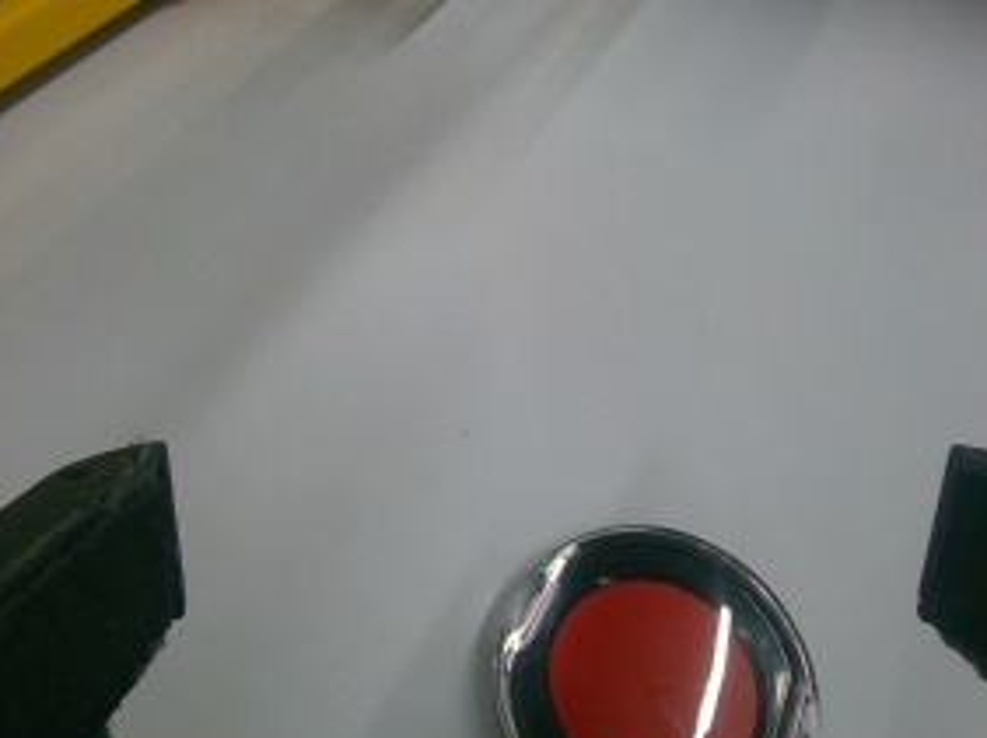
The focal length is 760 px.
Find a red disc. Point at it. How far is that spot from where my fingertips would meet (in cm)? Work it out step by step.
Where the fingertips would meet: at (547, 470), depth ≈ 11.4 cm
Red disc: at (656, 694), depth ≈ 14.3 cm
Ahead = object depth - fingertip depth = 14.3 - 11.4 = 2.9 cm
Right of the fingertips ≈ 2.3 cm
Down from the fingertips ≈ 4.4 cm
Straight-line distance = √(ahead² + right² + down²) = √(2.9² + 2.3² + 4.4²) = 5.7 cm
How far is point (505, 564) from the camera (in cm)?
16.5
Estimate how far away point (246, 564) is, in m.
0.161
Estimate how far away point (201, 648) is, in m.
0.150
